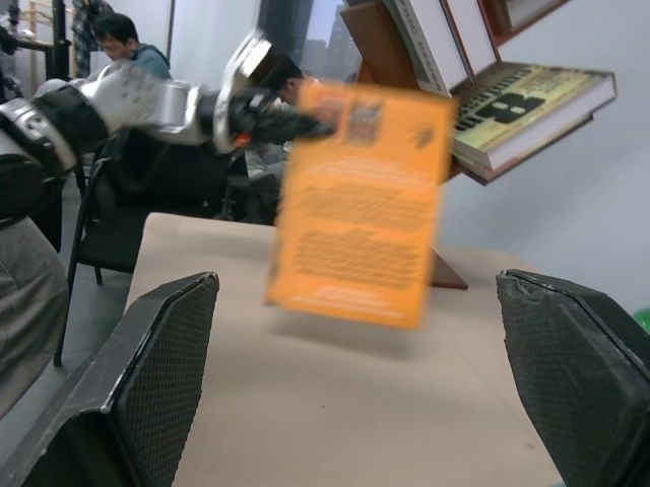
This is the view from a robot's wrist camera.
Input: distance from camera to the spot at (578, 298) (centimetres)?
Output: about 7.4 centimetres
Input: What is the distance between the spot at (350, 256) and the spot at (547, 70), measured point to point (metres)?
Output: about 0.357 metres
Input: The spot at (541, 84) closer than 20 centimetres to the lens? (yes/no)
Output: no
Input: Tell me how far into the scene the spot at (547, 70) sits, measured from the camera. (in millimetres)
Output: about 500 millimetres
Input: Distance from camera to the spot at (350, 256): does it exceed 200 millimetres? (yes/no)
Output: yes
